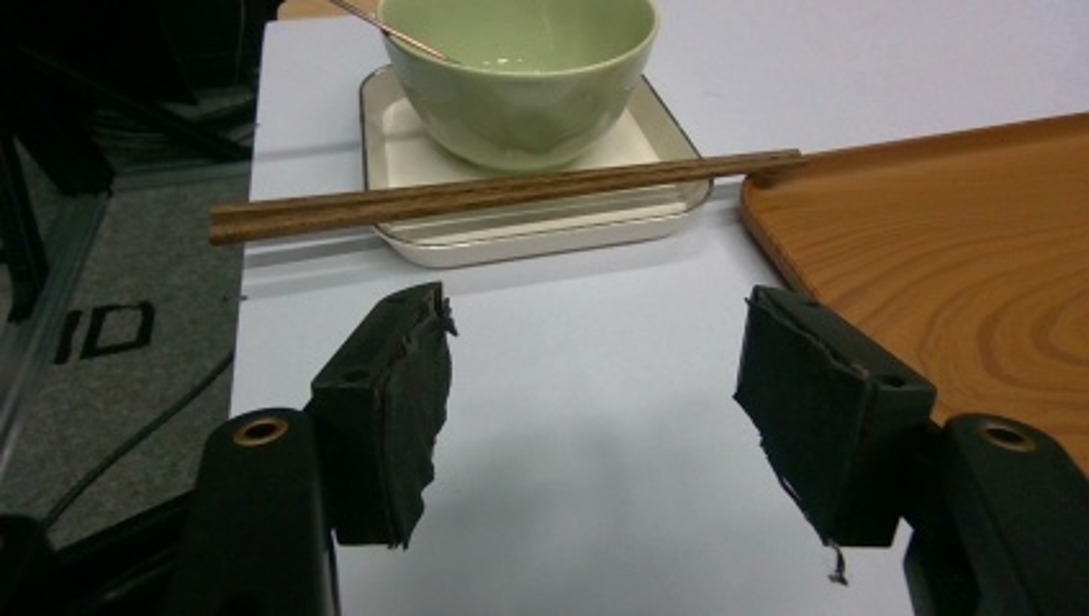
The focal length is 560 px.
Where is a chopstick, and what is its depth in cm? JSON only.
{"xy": [304, 214], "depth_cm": 21.2}
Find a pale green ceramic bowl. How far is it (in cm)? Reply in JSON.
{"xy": [514, 109], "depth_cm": 21.4}
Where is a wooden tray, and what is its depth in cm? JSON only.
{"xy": [923, 232], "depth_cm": 25.0}
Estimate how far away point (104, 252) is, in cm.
106.7
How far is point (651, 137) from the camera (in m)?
0.288
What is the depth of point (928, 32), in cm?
40.1
